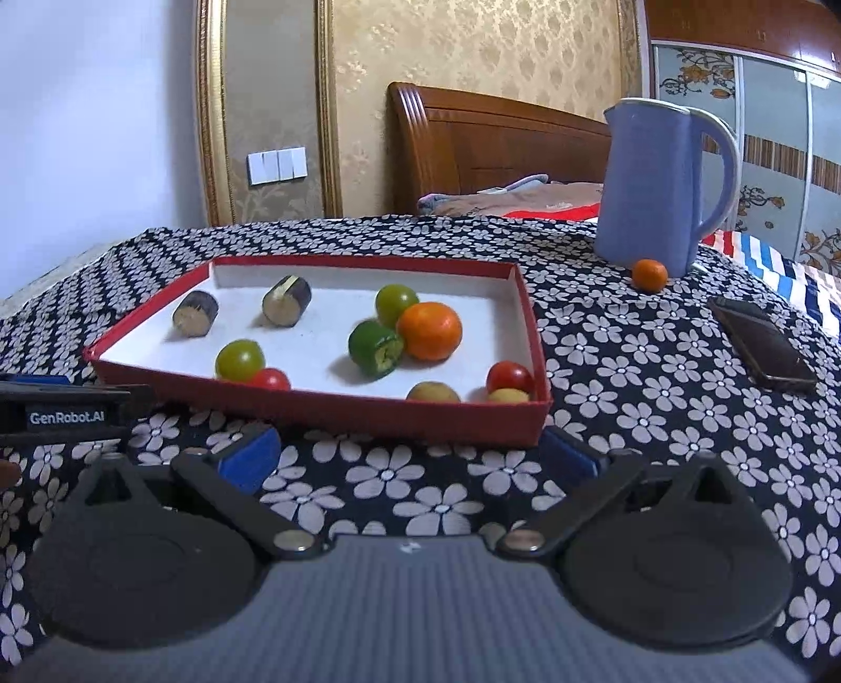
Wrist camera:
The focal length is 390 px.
> Exchanging the small orange at (427, 326) with the green fruit at (240, 359), does the small orange at (427, 326) travel toward the image's right or left side?
left
> To shift a digital zoom from framing the green fruit at (240, 359) to framing the small orange at (427, 326), which horizontal direction must the view pan in the image, left or right?
right
